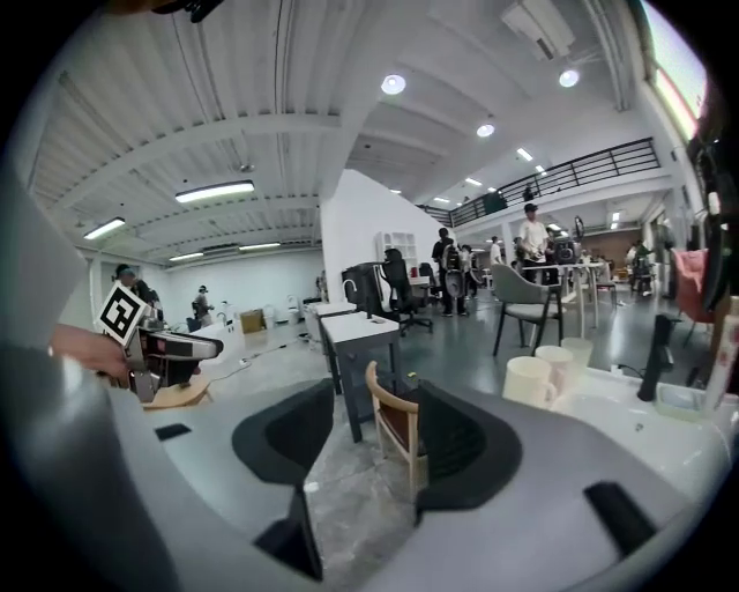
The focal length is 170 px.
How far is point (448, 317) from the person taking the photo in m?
3.022

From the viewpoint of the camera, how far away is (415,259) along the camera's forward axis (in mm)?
4550

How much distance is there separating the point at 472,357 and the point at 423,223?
14.140 ft

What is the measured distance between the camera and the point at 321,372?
6.948 ft

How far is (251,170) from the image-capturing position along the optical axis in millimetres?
1561

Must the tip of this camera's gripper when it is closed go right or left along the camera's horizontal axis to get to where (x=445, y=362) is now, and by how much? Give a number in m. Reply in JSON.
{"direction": "right", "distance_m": 0.654}

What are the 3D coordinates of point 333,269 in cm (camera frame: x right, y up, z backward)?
(-71.9, 47.4, -305.6)

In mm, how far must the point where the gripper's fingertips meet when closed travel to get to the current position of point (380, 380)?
1138

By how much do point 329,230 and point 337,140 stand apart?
157.5cm

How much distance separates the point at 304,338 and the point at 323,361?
4.623 feet

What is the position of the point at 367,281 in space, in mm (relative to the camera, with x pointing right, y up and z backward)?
(-89, 237, -2756)

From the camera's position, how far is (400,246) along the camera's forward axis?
4.291 m

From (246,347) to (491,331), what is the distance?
4.728 metres

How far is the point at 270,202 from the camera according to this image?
2939 mm

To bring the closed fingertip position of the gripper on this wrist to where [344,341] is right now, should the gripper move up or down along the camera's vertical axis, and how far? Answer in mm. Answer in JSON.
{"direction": "down", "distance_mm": 198}

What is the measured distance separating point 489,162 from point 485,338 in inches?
265.86

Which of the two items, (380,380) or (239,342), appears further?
(239,342)

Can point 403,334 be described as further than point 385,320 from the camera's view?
Yes

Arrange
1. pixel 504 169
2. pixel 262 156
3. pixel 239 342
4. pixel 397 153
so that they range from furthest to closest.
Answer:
1. pixel 397 153
2. pixel 504 169
3. pixel 239 342
4. pixel 262 156

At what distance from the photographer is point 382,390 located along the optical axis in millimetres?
574

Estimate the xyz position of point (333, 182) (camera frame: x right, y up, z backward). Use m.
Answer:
(-0.634, 1.801, -2.431)

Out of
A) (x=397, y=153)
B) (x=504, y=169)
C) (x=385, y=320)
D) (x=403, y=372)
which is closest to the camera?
(x=385, y=320)

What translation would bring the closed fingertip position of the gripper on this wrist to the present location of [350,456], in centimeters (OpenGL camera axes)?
(-14.2, -98.5, -79.2)

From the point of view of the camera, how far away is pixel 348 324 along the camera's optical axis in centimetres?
132.1

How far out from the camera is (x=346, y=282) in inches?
104.17

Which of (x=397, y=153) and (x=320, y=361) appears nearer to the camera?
(x=320, y=361)

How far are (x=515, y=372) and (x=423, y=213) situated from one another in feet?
17.630
